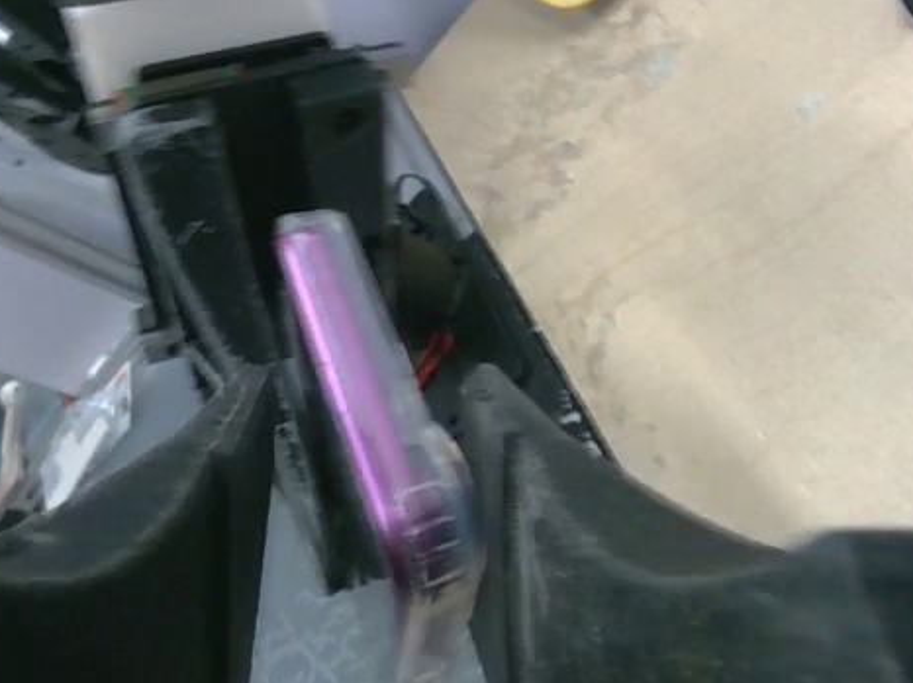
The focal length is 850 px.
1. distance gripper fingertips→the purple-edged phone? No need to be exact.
About 0.03m.
